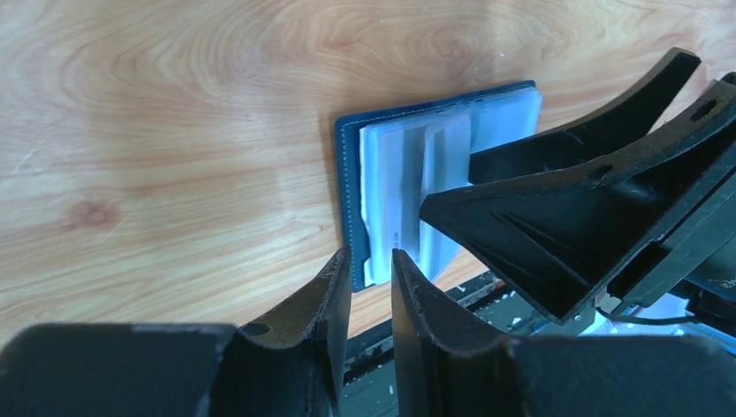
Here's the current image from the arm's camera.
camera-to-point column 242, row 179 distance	17.5 cm
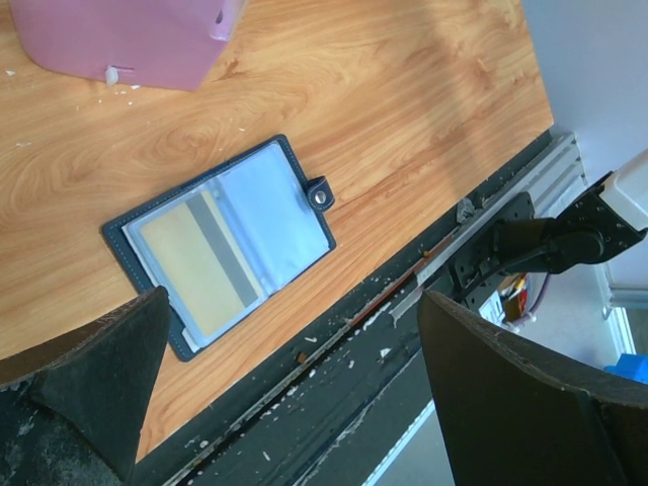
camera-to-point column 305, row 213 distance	34.6 cm
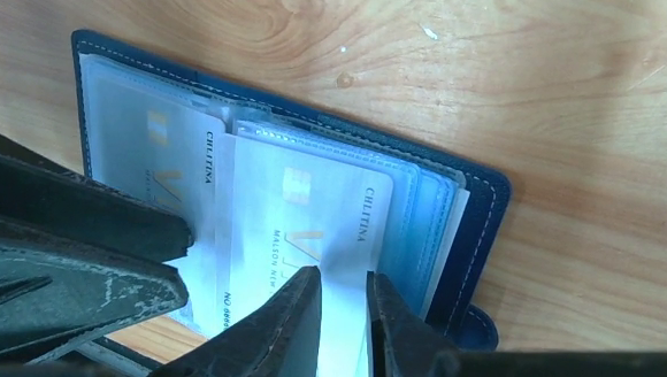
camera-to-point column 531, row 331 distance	13.7 cm
